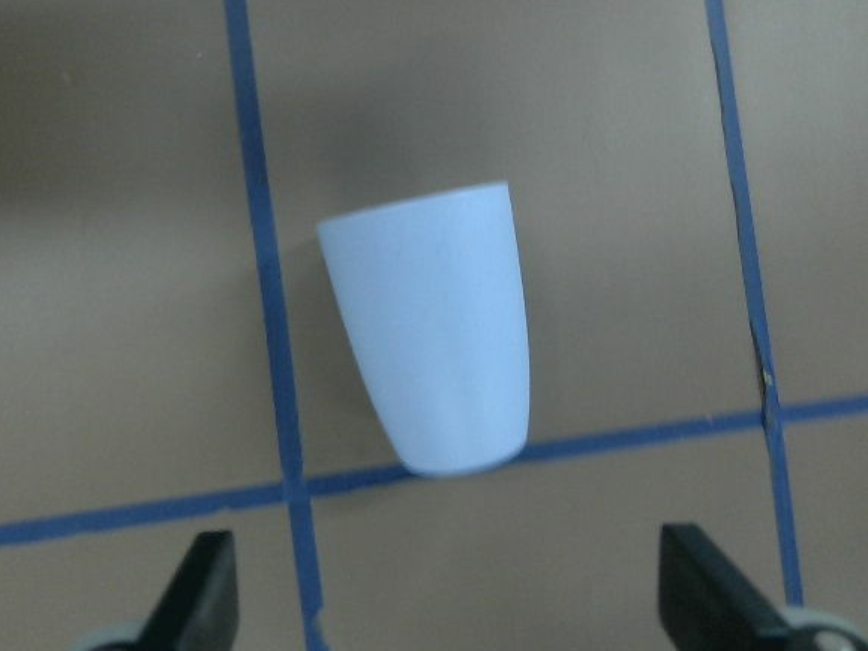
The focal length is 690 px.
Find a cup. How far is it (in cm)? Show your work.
Pixel: (423, 269)
Edge pixels: (411, 200), (465, 473)
Span in pixels = sqrt((465 - 411)^2 + (473 - 200)^2) = 278 px
Real span: about 10.6 cm
Depth = focal length * real span / span in pixels = 690 * 10.6 / 278 = 26.3 cm
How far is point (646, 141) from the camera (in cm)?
33.8
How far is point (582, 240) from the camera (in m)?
0.330
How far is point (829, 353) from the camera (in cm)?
35.2
